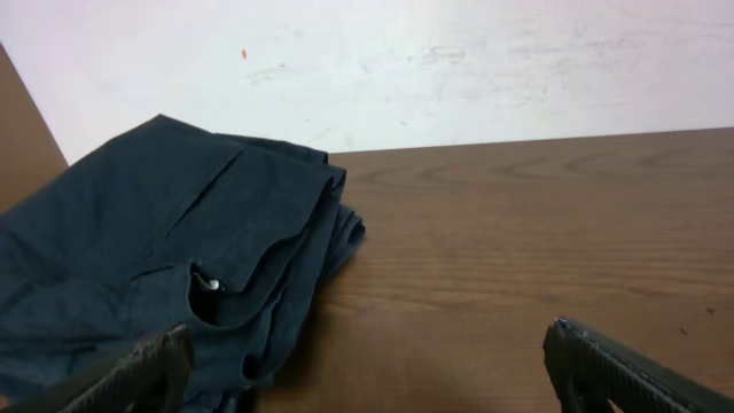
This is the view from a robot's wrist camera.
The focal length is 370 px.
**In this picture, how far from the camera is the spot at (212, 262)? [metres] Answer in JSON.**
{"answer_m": 0.257}

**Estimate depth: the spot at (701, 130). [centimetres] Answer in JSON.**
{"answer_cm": 58.1}

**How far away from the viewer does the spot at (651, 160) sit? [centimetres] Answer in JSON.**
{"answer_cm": 51.1}

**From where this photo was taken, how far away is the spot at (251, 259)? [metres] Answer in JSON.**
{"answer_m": 0.252}

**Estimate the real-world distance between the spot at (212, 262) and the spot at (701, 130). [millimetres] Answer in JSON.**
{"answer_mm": 728}

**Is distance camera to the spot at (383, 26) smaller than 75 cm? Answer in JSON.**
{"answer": true}

